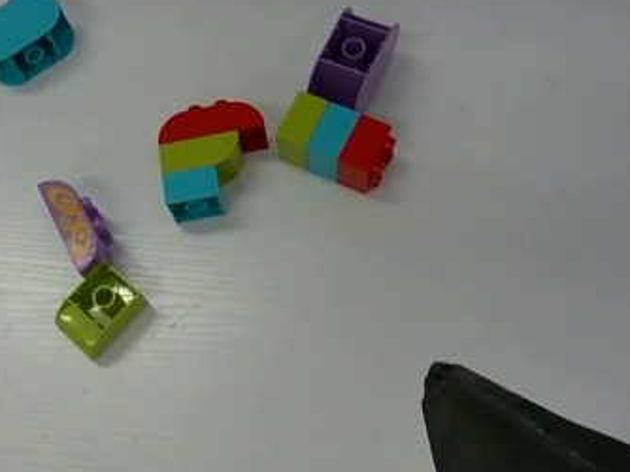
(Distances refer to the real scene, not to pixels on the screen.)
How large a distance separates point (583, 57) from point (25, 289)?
0.362 m

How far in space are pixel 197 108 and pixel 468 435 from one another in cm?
34.0

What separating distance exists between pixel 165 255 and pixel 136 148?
75 mm

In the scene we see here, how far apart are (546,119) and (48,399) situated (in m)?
0.331

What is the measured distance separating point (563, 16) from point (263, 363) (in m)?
0.280

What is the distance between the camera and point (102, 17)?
49.5cm

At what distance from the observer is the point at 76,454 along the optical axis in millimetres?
396

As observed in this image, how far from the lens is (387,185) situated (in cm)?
44.8

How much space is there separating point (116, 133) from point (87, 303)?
0.379ft

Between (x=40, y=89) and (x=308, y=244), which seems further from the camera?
(x=40, y=89)

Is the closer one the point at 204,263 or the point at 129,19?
the point at 204,263

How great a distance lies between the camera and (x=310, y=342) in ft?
1.367

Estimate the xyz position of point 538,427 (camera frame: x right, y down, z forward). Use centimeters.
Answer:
(3.1, 2.7, 10.9)

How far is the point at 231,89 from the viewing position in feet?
1.552

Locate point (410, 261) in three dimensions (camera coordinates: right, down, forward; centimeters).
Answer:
(5.2, 1.5, 43.2)

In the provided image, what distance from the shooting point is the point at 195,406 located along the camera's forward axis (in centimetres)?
40.5

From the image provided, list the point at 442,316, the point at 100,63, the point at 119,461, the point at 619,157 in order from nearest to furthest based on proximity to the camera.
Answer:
the point at 119,461
the point at 442,316
the point at 619,157
the point at 100,63

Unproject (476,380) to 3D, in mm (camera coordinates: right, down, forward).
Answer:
(27, 25, 133)

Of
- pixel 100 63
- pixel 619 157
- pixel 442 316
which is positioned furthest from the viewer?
pixel 100 63

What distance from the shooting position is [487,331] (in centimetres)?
41.8

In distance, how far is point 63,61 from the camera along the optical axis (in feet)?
1.587

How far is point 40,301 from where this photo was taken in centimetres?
42.7
